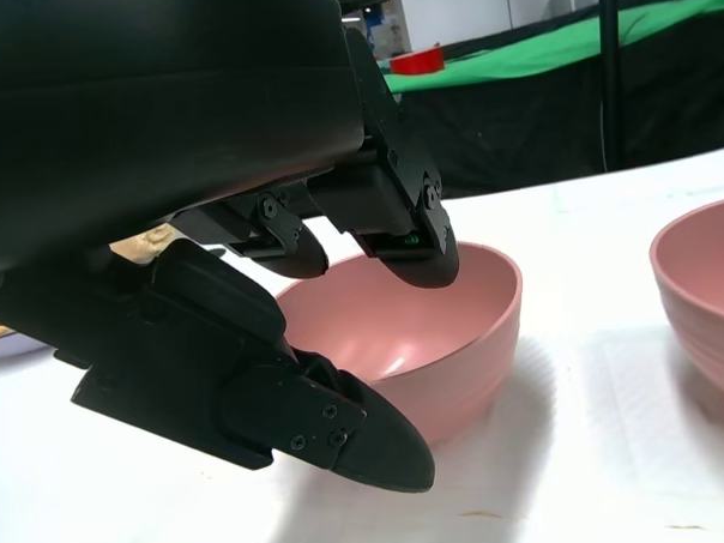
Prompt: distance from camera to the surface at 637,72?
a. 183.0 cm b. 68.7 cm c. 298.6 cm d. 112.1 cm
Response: b.

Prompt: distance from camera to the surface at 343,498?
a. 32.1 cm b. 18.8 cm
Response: b.

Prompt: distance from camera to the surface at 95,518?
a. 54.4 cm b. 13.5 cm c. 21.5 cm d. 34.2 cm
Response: c.

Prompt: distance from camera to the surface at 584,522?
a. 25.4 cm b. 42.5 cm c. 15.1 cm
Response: c.

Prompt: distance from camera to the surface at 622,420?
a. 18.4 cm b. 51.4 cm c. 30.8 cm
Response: a.

